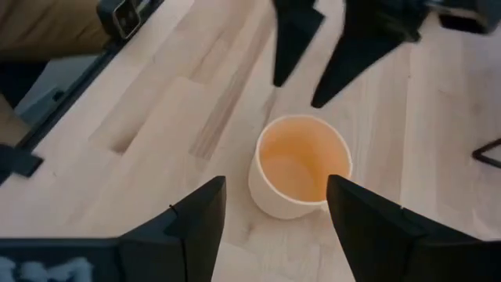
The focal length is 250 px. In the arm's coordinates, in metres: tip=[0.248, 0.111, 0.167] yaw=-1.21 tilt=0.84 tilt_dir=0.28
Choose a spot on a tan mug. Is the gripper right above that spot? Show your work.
Tan mug: at (301, 153)
Going straight down, the gripper lands at: (245, 238)
Gap right in the picture ≈ 0.063 m
Gap up in the picture ≈ 0.092 m
Picture right, in the arm's axes = (cos(yaw), sin(yaw)) = (cos(-1.21), sin(-1.21)) = (0.353, -0.936)
Picture up, in the arm's axes = (-sin(yaw), cos(yaw)) = (0.936, 0.353)
Move = gap right * picture right + gap up * picture up = 0.063 * (0.353, -0.936) + 0.092 * (0.936, 0.353) = (0.108, -0.026) m
Target = tip + move = (0.248, 0.111) + (0.108, -0.026) = (0.356, 0.085) m
Length of the move = sqrt(0.108^2 + (-0.026)^2) = 0.111 m
Lined up (within 0.02 m)? 0.111 >= 0.02, so no
